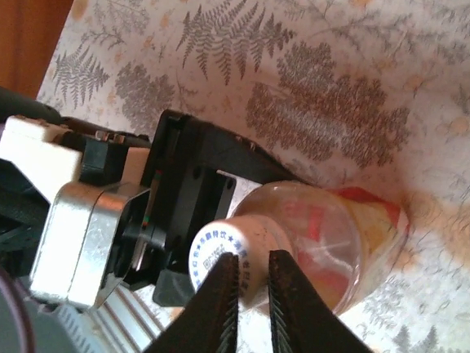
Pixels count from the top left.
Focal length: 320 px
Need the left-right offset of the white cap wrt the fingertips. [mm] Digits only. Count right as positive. -2
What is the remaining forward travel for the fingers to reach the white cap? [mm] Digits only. 5
